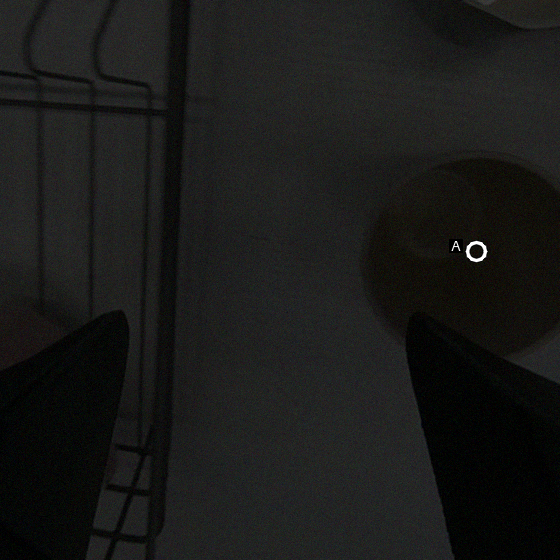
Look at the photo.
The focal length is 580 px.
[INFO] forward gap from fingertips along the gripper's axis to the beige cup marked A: 98 mm.
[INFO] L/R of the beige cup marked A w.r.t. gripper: Right.
